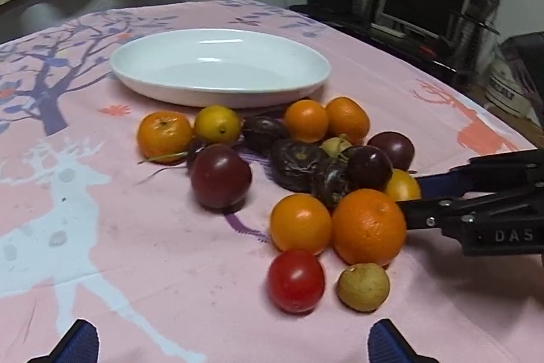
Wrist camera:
Operator: Give me the width of the tomato seen at <295, 282>, please.
Robot: Approx. 2.9 cm.
Operator: How far is the white oval plate seen at <220, 66> from me, looking through this camera?
Robot: Approx. 38.2 cm.
Operator: Which would the camera see as farther away: the pink deer tablecloth seen at <150, 264> or the monitor seen at <425, 2>?
Robot: The monitor.
